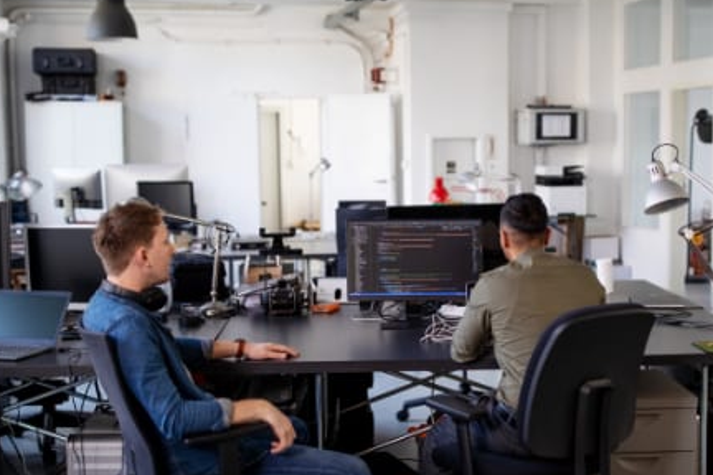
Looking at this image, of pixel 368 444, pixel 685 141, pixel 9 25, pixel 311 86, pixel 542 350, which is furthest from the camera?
pixel 311 86

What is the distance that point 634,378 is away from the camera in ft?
8.81

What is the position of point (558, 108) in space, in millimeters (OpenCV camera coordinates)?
(2030, -1301, 9278)

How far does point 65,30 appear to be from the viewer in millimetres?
9762

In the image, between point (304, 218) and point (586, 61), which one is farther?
point (304, 218)

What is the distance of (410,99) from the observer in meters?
9.35

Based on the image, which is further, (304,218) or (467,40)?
(304,218)

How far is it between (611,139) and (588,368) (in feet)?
24.2

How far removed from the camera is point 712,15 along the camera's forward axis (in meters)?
8.42

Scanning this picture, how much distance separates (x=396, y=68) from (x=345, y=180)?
1.33 meters

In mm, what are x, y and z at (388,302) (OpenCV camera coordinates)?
(137, 277, 3923)

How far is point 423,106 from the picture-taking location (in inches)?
369

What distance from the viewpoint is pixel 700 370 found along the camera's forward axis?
128 inches

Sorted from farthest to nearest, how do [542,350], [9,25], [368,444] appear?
1. [9,25]
2. [368,444]
3. [542,350]

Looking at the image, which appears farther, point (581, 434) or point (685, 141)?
point (685, 141)

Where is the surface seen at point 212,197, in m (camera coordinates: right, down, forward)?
(-1.59, -0.45, 10.16)

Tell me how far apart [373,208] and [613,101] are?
566 centimetres

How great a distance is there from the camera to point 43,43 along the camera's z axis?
9.73m

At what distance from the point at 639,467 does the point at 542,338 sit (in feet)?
3.55

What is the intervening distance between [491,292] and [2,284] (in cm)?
181

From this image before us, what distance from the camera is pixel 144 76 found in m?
9.98

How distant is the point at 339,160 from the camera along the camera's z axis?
386 inches

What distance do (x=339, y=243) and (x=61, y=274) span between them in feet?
4.49
